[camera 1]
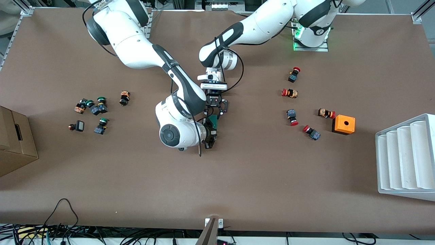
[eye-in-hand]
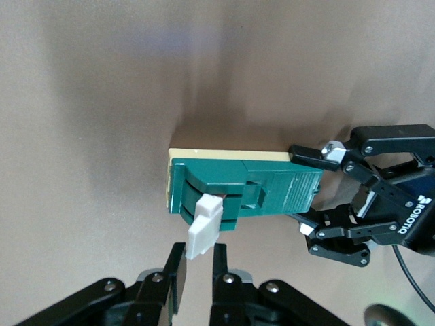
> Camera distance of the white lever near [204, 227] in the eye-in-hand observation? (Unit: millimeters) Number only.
150
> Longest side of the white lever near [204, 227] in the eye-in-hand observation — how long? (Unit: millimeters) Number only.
36
